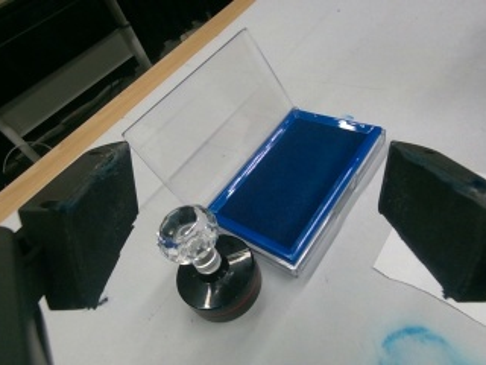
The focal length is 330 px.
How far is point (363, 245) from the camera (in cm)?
21.6
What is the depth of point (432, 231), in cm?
8.4
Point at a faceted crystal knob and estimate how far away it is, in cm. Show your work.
Position in the image: (189, 233)
Opposite edges: (182, 263), (205, 208)
Size in the image = √((205 − 182)² + (263 − 208)²) = 60 px
Physical size ≈ 3.1 cm
Depth = focal length × physical size / size in the image = 330 × 3.1 / 60 = 17.1 cm
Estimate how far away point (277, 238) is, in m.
0.222
